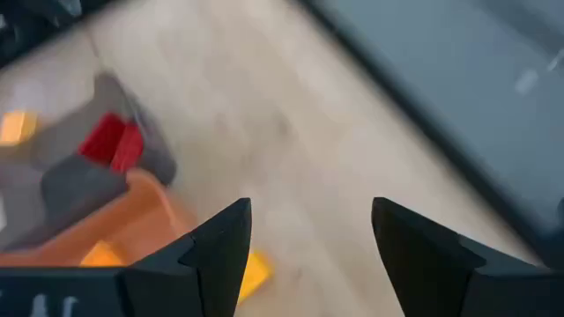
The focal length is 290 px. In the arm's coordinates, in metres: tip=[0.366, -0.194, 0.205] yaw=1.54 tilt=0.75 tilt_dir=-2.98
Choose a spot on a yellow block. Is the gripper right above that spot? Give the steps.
Yellow block: pixel (257, 269)
Spot straight below the gripper: (327, 248)
Gap right in the image ≈ -0.065 m
Gap up in the image ≈ -0.021 m
Image right, in the arm's axes = (cos(yaw), sin(yaw)) = (cos(1.54), sin(1.54)) = (0.031, 1.000)
Image up, in the arm's axes = (-sin(yaw), cos(yaw)) = (-1.000, 0.031)
Move = gap right * image right + gap up * image up = -0.065 * (0.031, 1.000) + (-0.021) * (-1.000, 0.031) = (0.019, -0.066) m
Goal = tip + move = (0.366, -0.194) + (0.019, -0.066) = (0.385, -0.260) m
Distance to move = sqrt(0.019^2 + (-0.066)^2) = 0.069 m
Lined up (within 0.02 m)? 0.069 >= 0.02, so no
